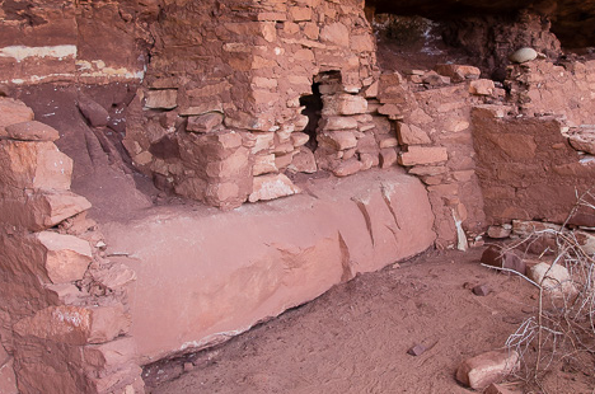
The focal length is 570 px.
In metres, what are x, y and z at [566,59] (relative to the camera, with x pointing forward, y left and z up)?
(5.41, -2.69, 1.38)

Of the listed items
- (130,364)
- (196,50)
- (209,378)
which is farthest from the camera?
(196,50)

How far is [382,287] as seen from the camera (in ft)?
11.8

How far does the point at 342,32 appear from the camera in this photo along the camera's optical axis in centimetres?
380

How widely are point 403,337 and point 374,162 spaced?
1534mm

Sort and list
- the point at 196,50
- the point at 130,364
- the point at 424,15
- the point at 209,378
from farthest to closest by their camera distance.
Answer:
the point at 424,15
the point at 196,50
the point at 209,378
the point at 130,364

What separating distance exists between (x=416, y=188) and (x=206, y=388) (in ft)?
7.25

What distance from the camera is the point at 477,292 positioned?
343cm

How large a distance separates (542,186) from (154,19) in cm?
290

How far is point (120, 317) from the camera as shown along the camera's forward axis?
2.18m

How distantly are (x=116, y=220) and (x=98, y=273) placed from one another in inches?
24.5

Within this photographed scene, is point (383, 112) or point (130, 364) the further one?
point (383, 112)

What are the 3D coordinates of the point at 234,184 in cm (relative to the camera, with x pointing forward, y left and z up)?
(319, 34, 7)

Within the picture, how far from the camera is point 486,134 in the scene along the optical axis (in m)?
4.30

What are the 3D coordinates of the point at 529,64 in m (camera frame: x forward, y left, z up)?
(4.68, -1.99, 1.14)

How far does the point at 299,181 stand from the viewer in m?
3.69

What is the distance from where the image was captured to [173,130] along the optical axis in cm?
336

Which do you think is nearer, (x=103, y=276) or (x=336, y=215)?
(x=103, y=276)

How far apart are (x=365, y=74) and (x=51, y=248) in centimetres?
259

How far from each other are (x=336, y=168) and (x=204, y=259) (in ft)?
4.34

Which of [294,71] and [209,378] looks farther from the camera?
[294,71]

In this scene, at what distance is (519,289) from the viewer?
346cm

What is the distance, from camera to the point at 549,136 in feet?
13.0
